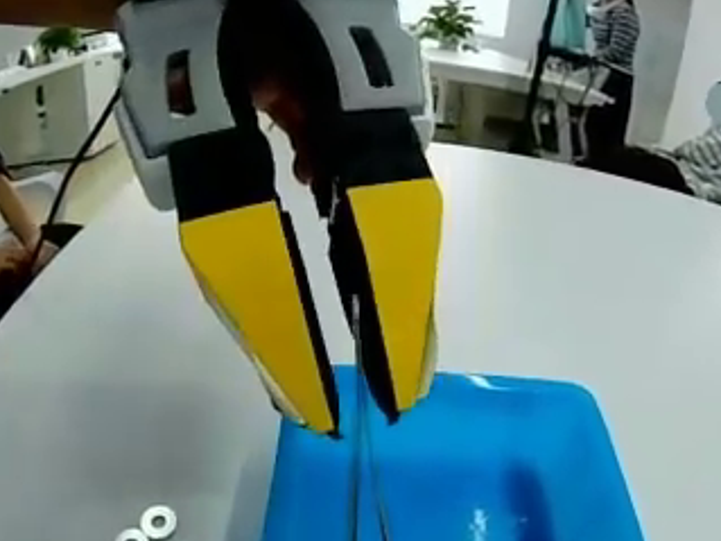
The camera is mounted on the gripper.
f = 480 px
Am I right that the blue plastic container at (557, 521) is closer to the camera than the white table at (670, 295), or not?
Yes.
Am I right that pixel (491, 512) is closer to the camera than pixel (123, 370), or not?
Yes.
Am I right that pixel (75, 55) is closer to the camera than pixel (68, 471), or not?
No.
Am I right that pixel (505, 107) is closer to the camera than pixel (125, 320), or not?
No.
What distance is pixel (419, 107) from the camera at? I need it in millimetres. Number only.
112
How far is it from the white table at (670, 295) over to the blue plastic container at (557, 521)? I need it in millimetres. Number only.
288
